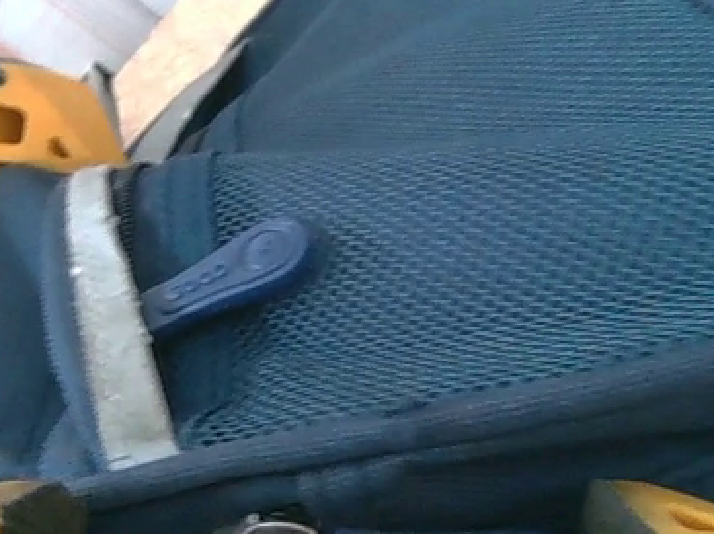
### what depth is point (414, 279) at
Roughly 10.5 cm

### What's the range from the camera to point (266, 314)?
Roughly 11.1 cm

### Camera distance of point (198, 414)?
Roughly 10.5 cm

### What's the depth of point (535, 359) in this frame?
Roughly 9.3 cm

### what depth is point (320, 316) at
Roughly 10.7 cm

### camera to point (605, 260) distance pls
Roughly 9.8 cm

